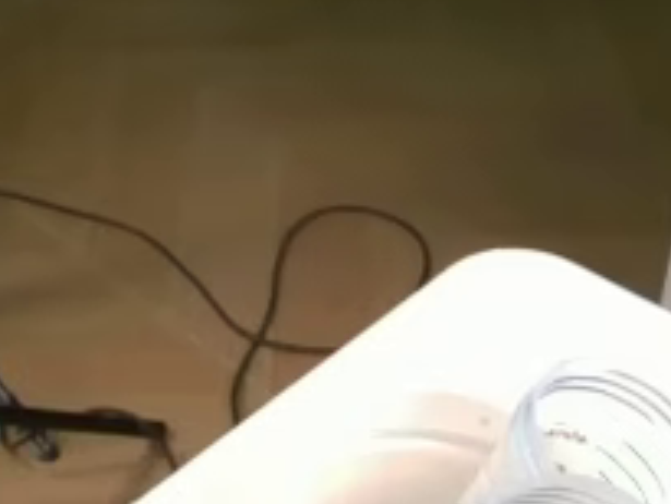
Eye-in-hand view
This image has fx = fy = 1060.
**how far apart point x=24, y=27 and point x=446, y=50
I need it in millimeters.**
865

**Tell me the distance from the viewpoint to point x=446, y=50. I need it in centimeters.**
197.6

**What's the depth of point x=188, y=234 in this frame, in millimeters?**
1595

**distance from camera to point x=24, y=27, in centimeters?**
214.3

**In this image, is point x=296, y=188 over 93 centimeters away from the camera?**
yes

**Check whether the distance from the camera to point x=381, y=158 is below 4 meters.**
yes

